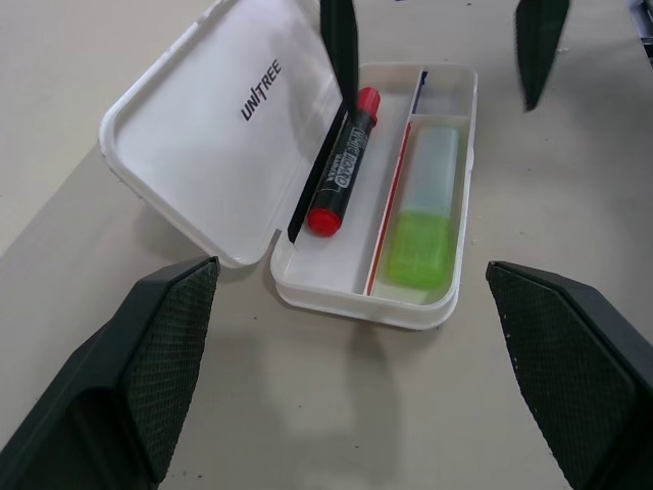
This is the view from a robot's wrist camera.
How far is the spot at (588, 420) from me, looking through this camera? Measure in inches. Digits only. 2.6
what depth is the case at pixel (209, 134) at
Measure in inches. Digits only. 7.1
Let me know the depth of the spot at (186, 340). Measure in inches. Digits only. 3.1
From where this photo was taken, how far away is the spot at (311, 53)? Measure in inches. Digits only. 10.2
